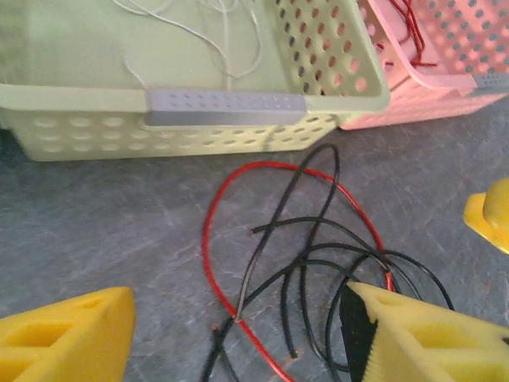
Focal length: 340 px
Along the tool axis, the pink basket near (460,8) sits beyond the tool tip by 0.34 m.
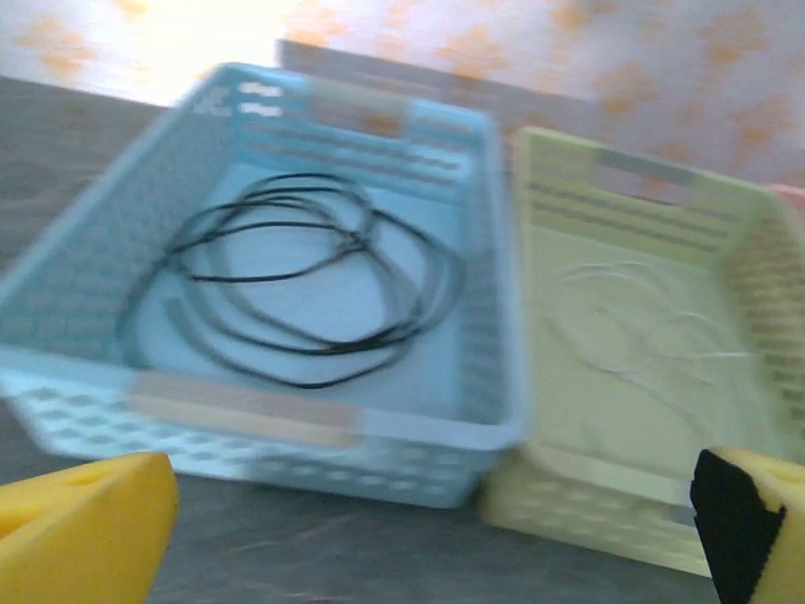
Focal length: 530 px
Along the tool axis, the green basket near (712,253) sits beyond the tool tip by 0.35 m.
